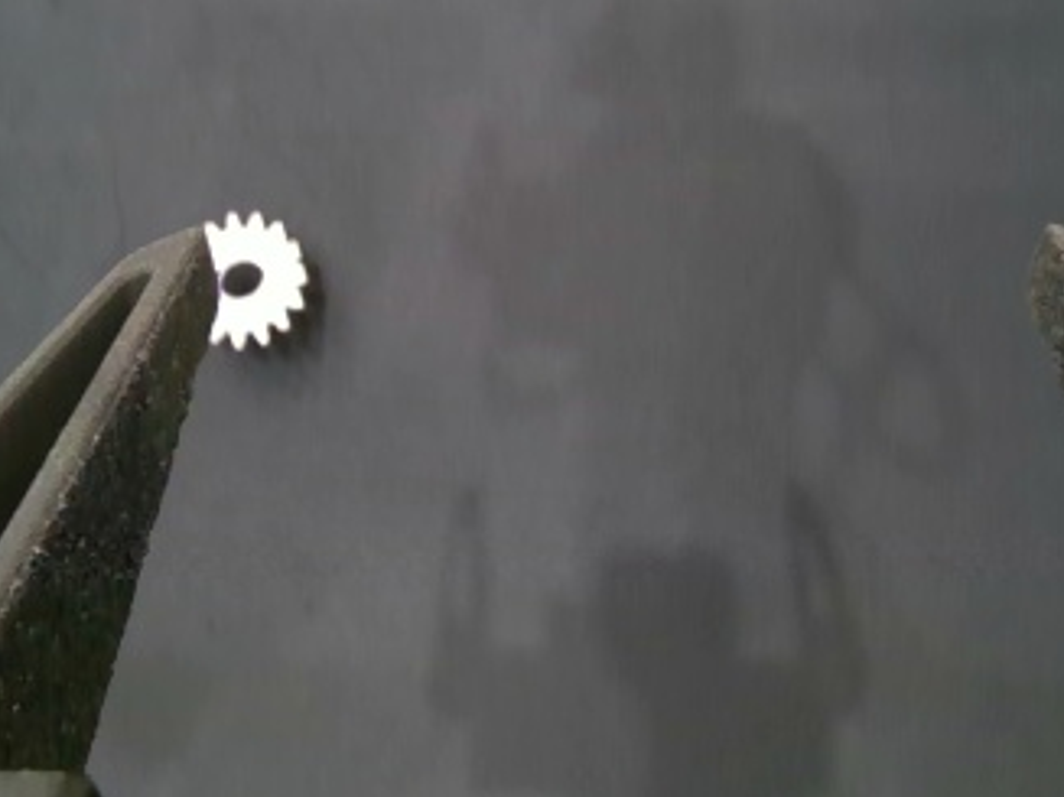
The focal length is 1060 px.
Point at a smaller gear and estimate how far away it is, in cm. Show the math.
Location: (261, 271)
Endpoints: (254, 211), (262, 344)
Size in the image = √((262 − 254)² + (344 − 211)²) = 133 px
True size ≈ 4.4 cm
Distance from the camera = focal length × true size / size in the image = 1060 × 4.4 / 133 = 35.1 cm
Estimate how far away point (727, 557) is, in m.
0.33
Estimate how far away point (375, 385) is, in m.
0.35
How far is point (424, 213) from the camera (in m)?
0.36
